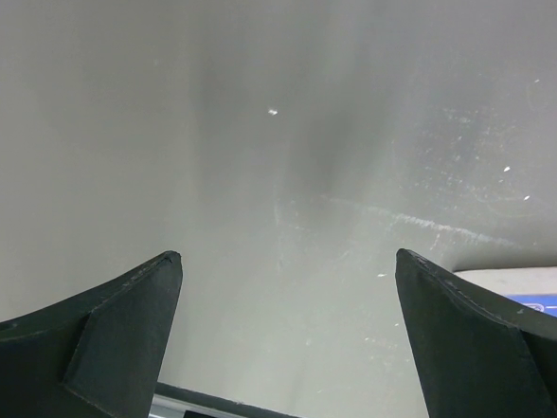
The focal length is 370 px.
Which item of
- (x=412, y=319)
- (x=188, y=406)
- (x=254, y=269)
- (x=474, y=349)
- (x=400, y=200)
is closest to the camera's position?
(x=474, y=349)

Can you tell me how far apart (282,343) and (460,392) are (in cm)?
18.4

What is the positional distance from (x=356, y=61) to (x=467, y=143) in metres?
0.073

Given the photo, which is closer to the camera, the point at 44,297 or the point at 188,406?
the point at 44,297

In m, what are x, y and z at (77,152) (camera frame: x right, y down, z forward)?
(-0.124, -0.035, 0.228)

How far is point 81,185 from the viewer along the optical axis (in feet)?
0.774

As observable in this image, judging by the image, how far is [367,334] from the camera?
249 mm

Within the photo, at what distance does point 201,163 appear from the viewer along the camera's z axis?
219 mm

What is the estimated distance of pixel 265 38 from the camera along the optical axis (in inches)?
7.41

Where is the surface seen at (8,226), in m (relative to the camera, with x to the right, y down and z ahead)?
(-0.187, 0.012, 0.256)

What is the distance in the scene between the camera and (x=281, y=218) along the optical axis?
22.5 centimetres

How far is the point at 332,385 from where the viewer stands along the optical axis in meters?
0.272

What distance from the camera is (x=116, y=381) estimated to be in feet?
0.313

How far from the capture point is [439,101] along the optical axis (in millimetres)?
188

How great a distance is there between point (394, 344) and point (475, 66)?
0.178 meters

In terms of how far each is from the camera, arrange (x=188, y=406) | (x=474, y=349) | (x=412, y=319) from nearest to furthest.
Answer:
(x=474, y=349)
(x=412, y=319)
(x=188, y=406)

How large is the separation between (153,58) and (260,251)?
0.127 m

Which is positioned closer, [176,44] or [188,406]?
[176,44]

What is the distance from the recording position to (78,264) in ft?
0.856

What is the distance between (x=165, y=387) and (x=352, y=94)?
0.265 m

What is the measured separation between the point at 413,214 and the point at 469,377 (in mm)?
136

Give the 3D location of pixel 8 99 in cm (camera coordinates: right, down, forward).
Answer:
(-16.1, -6.5, 22.1)

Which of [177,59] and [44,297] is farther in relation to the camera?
[44,297]
